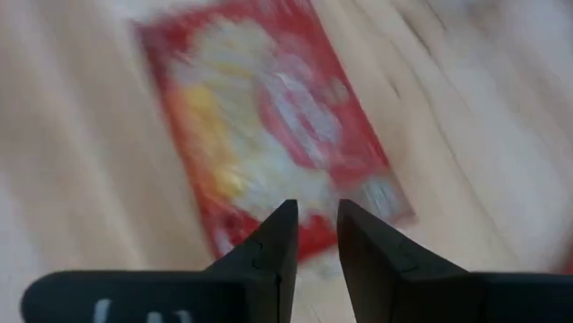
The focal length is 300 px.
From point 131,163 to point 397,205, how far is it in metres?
0.144

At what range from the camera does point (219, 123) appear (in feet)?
0.469

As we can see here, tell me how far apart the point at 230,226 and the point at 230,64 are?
7.9cm

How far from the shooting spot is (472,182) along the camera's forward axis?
0.164 m

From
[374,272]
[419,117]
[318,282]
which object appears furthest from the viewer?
[419,117]

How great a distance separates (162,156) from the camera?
0.159m

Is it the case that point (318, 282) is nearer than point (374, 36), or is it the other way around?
point (318, 282)

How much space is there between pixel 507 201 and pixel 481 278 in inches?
6.23

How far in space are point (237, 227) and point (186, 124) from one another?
5.5 centimetres

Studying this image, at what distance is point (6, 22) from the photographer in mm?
169

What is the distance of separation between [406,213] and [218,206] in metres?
0.099

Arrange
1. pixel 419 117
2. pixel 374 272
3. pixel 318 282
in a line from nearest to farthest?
pixel 374 272, pixel 318 282, pixel 419 117

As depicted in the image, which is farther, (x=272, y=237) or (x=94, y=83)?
(x=94, y=83)

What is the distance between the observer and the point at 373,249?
72 millimetres

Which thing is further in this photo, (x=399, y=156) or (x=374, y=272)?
(x=399, y=156)

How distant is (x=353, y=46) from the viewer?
18.0cm

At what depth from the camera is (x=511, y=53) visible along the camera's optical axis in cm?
18.3

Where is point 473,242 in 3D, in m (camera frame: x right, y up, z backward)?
(0.101, -0.044, -0.157)

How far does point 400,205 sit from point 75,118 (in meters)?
0.183

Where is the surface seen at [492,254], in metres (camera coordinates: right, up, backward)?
(0.111, -0.050, -0.156)

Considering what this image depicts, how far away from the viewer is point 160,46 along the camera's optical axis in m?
0.149

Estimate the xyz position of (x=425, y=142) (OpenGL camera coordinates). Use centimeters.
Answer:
(8.0, 1.1, -16.8)

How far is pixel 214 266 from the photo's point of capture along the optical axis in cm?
6.2
